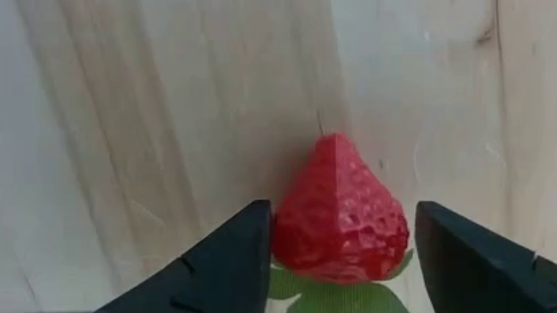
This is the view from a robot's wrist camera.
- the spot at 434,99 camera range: 12 cm
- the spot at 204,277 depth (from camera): 7 cm
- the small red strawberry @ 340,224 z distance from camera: 10 cm
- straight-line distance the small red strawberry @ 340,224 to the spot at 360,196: 1 cm
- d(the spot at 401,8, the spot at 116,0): 7 cm
